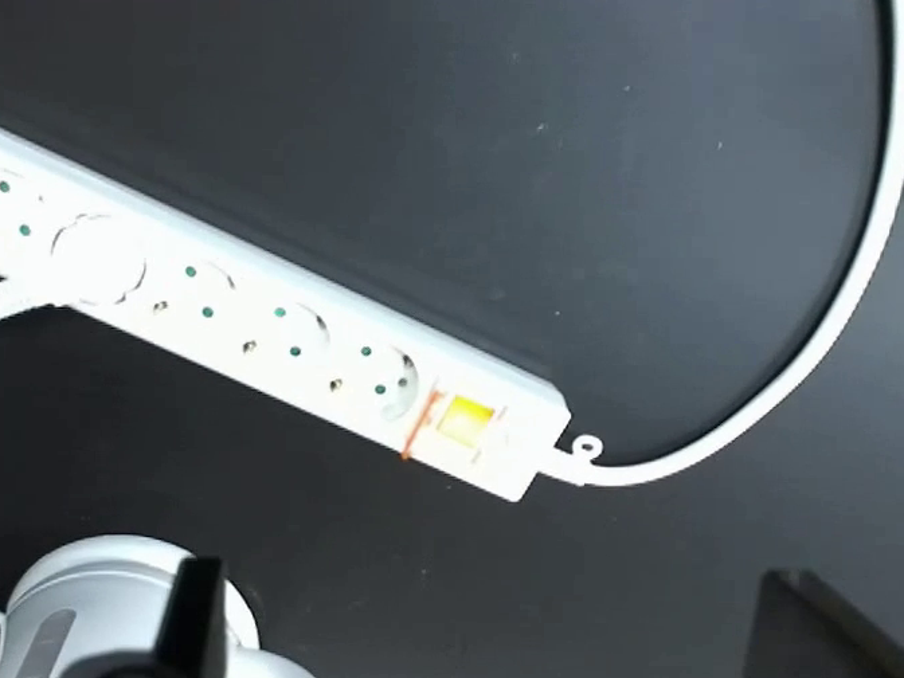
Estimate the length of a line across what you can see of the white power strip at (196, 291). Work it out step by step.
Physical size ≈ 5.5 cm
Endpoints: (169, 351), (224, 233)
Size in the image = √((224 − 169)² + (351 − 233)²) = 130 px
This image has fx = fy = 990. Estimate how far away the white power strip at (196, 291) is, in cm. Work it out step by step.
Distance from the camera = focal length × physical size / size in the image = 990 × 5.5 / 130 = 41.9 cm
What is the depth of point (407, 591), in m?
0.518
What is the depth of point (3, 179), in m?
0.410
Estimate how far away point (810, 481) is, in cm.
48.3
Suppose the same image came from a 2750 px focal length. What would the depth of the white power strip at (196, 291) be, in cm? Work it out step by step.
Distance from the camera = focal length × physical size / size in the image = 2750 × 5.5 / 130 = 116.3 cm
